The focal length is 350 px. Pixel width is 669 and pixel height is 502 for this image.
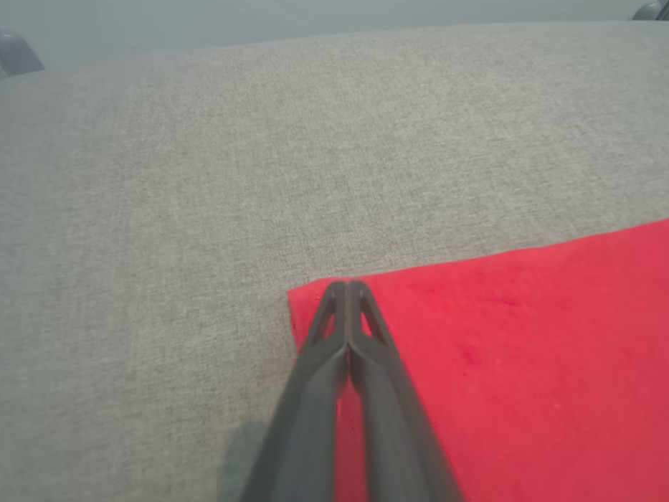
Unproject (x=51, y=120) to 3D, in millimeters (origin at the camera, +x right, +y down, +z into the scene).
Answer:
(-145, -67, 182)

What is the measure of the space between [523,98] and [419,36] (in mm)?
85

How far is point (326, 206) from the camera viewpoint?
15.5cm

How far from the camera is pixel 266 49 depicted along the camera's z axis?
21.8cm

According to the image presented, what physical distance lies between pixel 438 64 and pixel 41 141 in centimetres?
22.2

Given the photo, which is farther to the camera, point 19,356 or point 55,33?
point 55,33

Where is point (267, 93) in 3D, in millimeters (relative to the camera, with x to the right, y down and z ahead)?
(-37, -87, 195)

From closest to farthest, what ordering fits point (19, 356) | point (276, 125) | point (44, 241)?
1. point (19, 356)
2. point (44, 241)
3. point (276, 125)

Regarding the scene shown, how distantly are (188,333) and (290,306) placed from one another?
1.46 inches

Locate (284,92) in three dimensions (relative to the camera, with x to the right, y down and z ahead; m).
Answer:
(-0.028, -0.088, 0.196)

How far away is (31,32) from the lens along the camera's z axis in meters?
0.399

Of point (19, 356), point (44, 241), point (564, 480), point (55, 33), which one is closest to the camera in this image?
point (564, 480)

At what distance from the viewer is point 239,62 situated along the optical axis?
21.0 cm

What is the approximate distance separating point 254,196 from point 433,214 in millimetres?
79

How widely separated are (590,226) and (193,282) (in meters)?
0.171

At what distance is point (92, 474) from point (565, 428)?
0.476 ft

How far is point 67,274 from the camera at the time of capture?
140 millimetres

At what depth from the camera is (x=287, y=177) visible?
163 mm

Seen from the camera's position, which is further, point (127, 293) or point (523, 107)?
point (523, 107)

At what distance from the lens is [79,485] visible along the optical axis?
108 millimetres

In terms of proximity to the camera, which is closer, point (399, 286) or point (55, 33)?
point (399, 286)

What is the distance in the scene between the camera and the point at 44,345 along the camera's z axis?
12.7cm

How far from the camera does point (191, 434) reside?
114 millimetres
